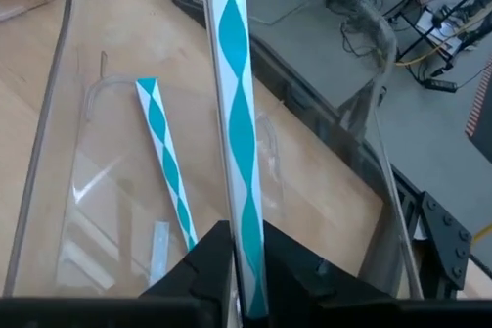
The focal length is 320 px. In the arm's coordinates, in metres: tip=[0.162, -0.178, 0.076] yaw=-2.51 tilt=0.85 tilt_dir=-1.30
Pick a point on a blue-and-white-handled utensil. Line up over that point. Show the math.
Blue-and-white-handled utensil: pixel (237, 127)
Spot straight below the gripper: (168, 267)
Error right in the image ~ -0.020 m (measured parallel to the ground, though from here the point appears right of the landing spot)
Error up in the image ~ 0.015 m
Image right, in the arm's axes = (cos(yaw), sin(yaw)) = (cos(-2.51), sin(-2.51)) = (-0.807, -0.590)
Image up, in the arm's axes = (-sin(yaw), cos(yaw)) = (0.590, -0.807)
Move = error right * image right + error up * image up = -0.020 * (-0.807, -0.590) + 0.015 * (0.590, -0.807) = (0.025, 0.000) m
New position = tip + move = (0.162, -0.178) + (0.025, 0.000) = (0.187, -0.178) m
Length of the move = sqrt(0.025**2 + 0.000**2) = 0.025 m
Lined up already (within 0.02 m)? 0.025 >= 0.02, so no
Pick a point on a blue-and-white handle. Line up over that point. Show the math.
Blue-and-white handle: pixel (245, 244)
Spot straight below the gripper: (168, 267)
Error right in the image ~ -0.011 m (measured parallel to the ground, though from here the point appears right of the landing spot)
Error up in the image ~ -0.010 m (measured parallel to the ground, though from here the point appears above the landing spot)
Image right, in the arm's axes = (cos(yaw), sin(yaw)) = (cos(-2.51), sin(-2.51)) = (-0.807, -0.590)
Image up, in the arm's axes = (-sin(yaw), cos(yaw)) = (0.590, -0.807)
Move = error right * image right + error up * image up = -0.011 * (-0.807, -0.590) + (-0.010) * (0.590, -0.807) = (0.003, 0.015) m
New position = tip + move = (0.162, -0.178) + (0.003, 0.015) = (0.165, -0.163) m
Length of the move = sqrt(0.003**2 + 0.015**2) = 0.015 m
Lined up already (within 0.02 m)? 0.015 < 0.02, so yes
